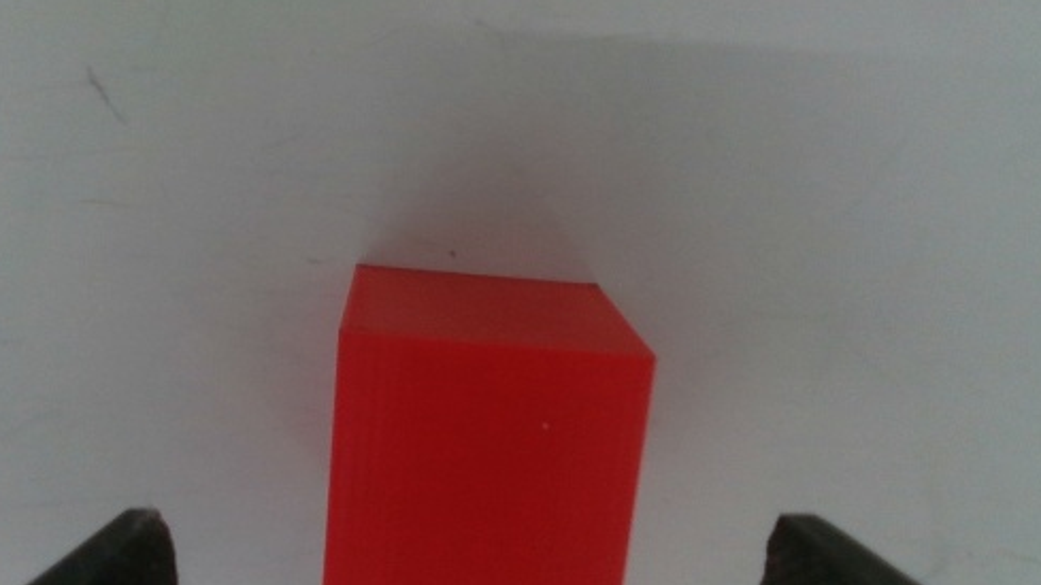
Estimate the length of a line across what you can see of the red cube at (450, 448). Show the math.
Physical size ≈ 4.8 cm
Opposite edges: (332, 440), (640, 463)
Size in the image = √((640 − 332)² + (463 − 440)²) = 309 px
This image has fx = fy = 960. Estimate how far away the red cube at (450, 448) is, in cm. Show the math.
Distance = focal length × physical size / size in the image = 960 × 4.8 / 309 = 14.9 cm
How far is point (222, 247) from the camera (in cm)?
19.0
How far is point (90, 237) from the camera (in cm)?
18.8
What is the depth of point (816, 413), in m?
0.201
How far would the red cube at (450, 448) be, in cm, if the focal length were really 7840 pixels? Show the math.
Distance = focal length × physical size / size in the image = 7840 × 4.8 / 309 = 121.8 cm
